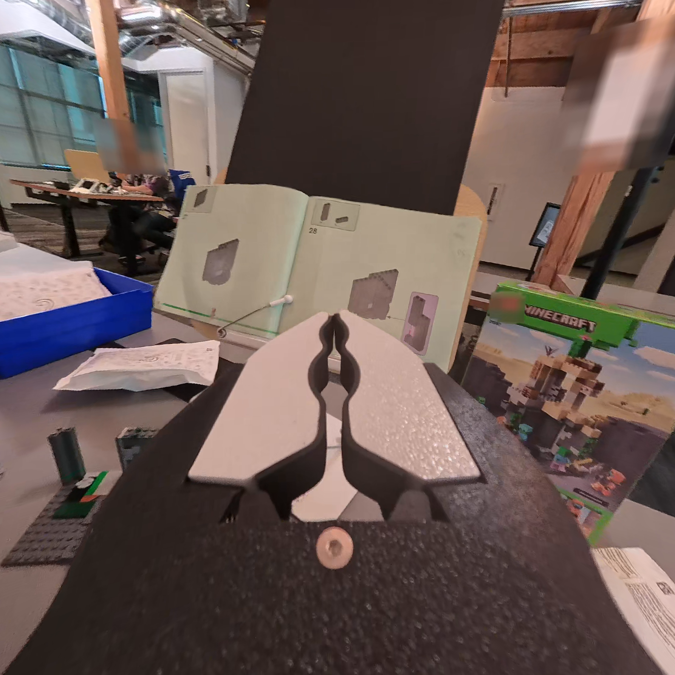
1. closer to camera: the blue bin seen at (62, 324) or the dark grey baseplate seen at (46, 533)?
dark grey baseplate
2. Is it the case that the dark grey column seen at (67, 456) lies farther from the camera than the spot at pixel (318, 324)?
yes
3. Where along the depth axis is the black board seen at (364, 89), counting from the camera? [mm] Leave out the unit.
354
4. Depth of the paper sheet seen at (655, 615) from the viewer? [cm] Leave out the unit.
30.2
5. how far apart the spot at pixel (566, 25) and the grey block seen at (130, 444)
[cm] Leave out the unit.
667.3
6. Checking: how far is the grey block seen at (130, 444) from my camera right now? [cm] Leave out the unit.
33.2
